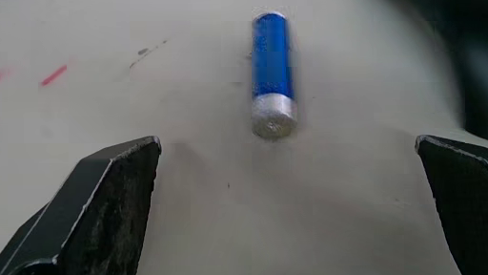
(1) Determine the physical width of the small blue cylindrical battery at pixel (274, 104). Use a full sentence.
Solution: The small blue cylindrical battery at pixel (274, 104) is roughly 1.2 centimetres across.
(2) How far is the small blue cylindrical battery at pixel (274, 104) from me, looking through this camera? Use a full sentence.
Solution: In camera coordinates, the small blue cylindrical battery at pixel (274, 104) has a depth of 11.3 centimetres.
